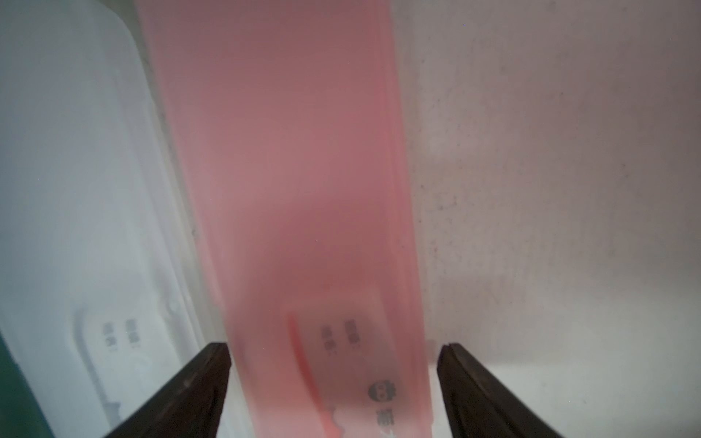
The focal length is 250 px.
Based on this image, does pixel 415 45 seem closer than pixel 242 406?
Yes

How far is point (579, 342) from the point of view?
116 millimetres

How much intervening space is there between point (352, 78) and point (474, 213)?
72mm

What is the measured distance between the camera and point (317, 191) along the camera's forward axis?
0.336 ft

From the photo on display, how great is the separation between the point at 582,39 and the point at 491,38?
34 millimetres

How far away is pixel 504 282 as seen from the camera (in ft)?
0.365

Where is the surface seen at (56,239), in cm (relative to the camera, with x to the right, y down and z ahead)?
(-12.2, 0.8, 10.5)

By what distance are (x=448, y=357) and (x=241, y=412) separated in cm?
10.5

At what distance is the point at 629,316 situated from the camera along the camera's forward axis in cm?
11.4

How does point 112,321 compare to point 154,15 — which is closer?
point 154,15

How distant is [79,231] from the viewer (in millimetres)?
104

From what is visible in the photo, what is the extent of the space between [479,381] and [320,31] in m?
0.125

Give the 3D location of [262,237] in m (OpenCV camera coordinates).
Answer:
(-0.035, 0.007, 0.106)

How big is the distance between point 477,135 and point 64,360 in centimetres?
20.8

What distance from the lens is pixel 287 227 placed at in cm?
10.5

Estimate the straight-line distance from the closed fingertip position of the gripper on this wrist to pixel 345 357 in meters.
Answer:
0.024

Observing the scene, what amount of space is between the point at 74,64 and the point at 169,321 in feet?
0.339

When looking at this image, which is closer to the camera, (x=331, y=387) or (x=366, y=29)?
(x=366, y=29)

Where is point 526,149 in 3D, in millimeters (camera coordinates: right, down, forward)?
(75, -26, 100)

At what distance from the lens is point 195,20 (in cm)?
9.1

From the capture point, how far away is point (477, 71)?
0.094 meters

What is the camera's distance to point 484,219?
106 millimetres

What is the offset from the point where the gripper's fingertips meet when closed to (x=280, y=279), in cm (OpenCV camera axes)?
(-2.8, -2.6, 1.4)

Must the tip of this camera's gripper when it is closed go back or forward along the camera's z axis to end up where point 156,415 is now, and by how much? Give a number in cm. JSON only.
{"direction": "back", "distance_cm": 2.8}

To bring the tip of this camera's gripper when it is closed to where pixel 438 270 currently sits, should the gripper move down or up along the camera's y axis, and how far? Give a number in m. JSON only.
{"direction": "up", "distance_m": 0.029}
